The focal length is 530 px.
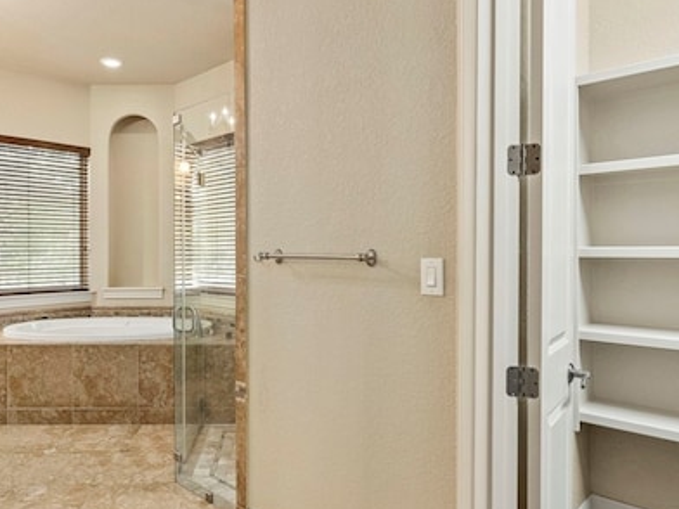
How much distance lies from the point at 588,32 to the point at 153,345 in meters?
3.17

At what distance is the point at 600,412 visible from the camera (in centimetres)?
235

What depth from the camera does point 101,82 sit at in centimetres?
479

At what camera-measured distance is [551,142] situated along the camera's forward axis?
1.60 meters

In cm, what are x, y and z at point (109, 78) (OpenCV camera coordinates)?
(-215, -164, 471)

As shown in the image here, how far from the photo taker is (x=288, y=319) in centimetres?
208

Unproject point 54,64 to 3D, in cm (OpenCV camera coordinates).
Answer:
(-244, -162, 425)

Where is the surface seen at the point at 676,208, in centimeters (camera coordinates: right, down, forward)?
(137, -19, 237)

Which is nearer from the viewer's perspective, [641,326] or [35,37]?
[641,326]

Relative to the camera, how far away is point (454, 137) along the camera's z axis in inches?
63.2

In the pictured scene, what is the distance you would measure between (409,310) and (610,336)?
3.51ft

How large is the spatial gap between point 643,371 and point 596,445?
0.40 meters

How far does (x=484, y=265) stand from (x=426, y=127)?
470mm

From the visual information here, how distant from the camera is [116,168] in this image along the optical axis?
5.13 metres

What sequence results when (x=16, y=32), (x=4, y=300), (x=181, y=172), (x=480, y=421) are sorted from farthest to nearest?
(x=4, y=300)
(x=16, y=32)
(x=181, y=172)
(x=480, y=421)

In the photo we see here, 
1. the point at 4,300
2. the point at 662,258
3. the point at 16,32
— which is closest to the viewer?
the point at 662,258

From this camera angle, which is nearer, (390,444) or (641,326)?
(390,444)

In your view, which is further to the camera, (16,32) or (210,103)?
(16,32)

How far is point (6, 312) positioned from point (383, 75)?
4.03 meters

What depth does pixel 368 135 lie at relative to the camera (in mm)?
1822

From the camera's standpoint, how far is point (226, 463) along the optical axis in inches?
113

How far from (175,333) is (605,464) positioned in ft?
7.37

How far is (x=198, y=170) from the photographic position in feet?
9.40
